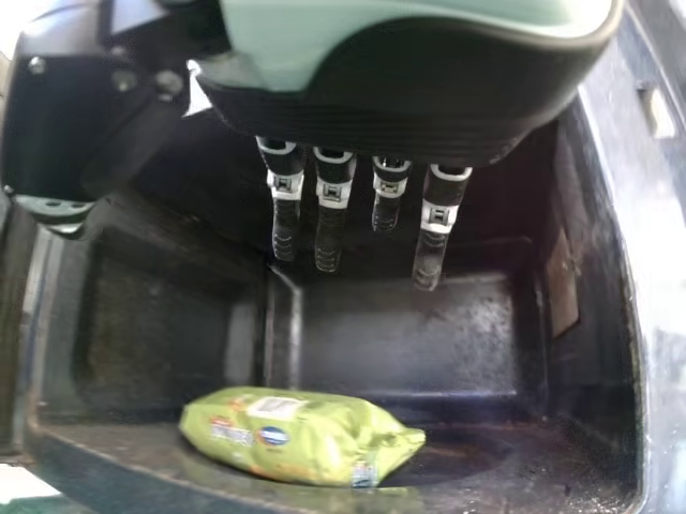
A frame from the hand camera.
Give me the range from the camera to the spot at x=261, y=474. [inches] Answer: 7.0
Please report the distance between the lens and the spot at x=198, y=228. [inches] Answer: 14.0
Is the camera more than 3.1 inches away from the spot at x=671, y=97? Answer yes or no. Answer: Yes.
Say the depth of the spot at x=655, y=259. [inches] Answer: 4.0
Depth estimate for the spot at x=540, y=368, please. [inches] Answer: 12.7
